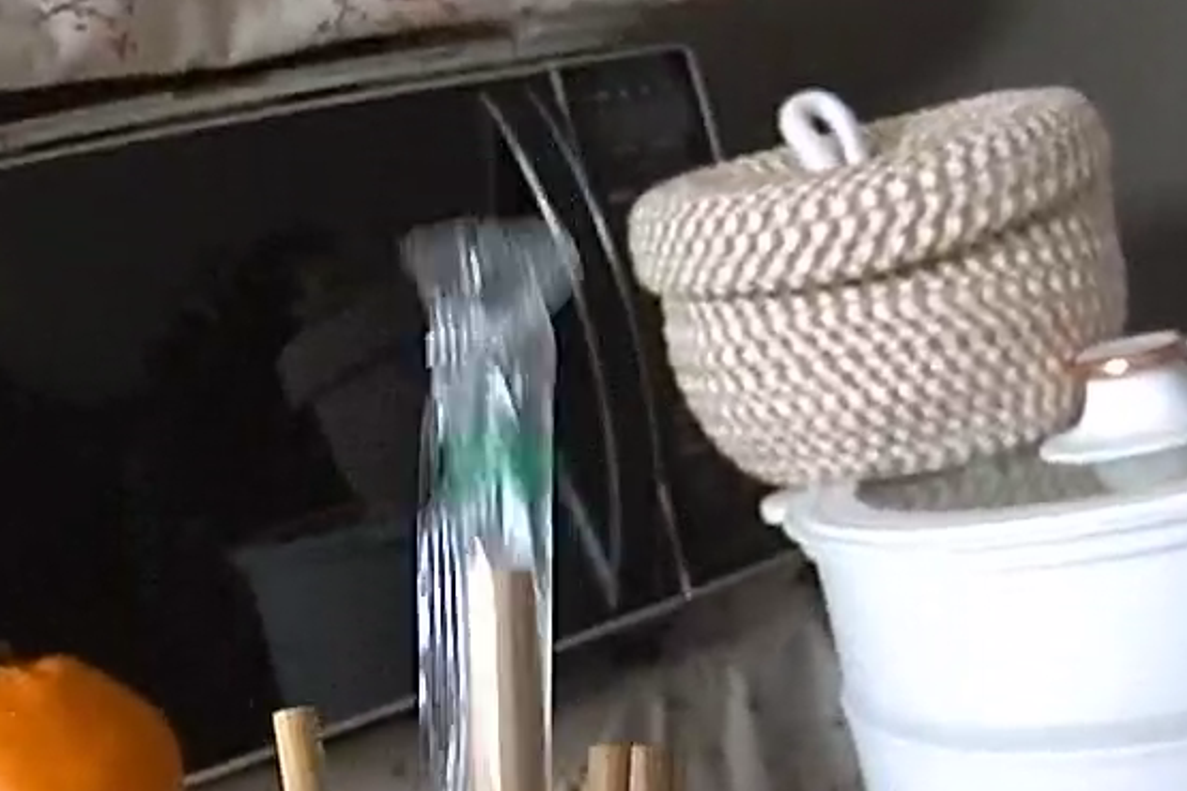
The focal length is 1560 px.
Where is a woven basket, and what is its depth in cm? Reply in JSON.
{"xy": [901, 296], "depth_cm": 46.8}
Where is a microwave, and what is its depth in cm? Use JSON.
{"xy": [93, 383], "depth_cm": 57.4}
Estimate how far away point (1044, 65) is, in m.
0.762
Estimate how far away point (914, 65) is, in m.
0.841
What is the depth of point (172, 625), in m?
0.588
